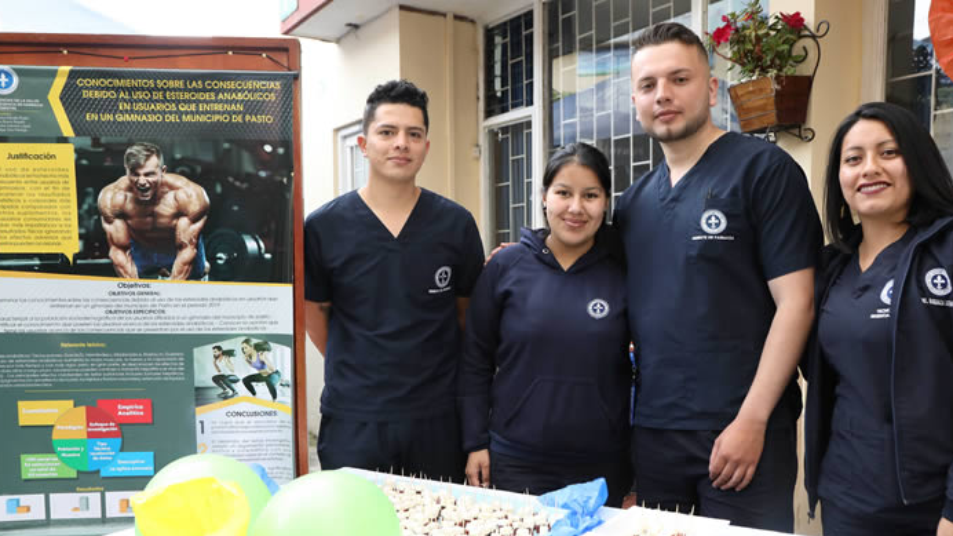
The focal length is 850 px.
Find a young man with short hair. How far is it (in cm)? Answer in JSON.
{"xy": [714, 296], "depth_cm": 185.6}
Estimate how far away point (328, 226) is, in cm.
221.2
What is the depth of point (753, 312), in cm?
186.3
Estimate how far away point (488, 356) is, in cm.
212.6
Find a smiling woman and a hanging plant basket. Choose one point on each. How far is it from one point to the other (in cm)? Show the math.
Smiling woman: at (551, 347), depth ~ 195.6 cm
Hanging plant basket: at (771, 102), depth ~ 277.4 cm
Gap in the image plane ~ 107.5 cm
Depth gap = 277.4 - 195.6 = 81.8 cm
Total distance = sqrt(gap in the image plane**2 + depth gap**2) = sqrt(107.5**2 + 81.8**2) = 135.1 cm
